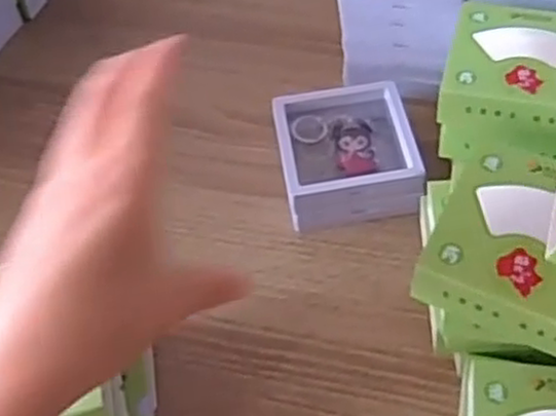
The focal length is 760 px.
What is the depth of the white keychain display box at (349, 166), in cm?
52.9
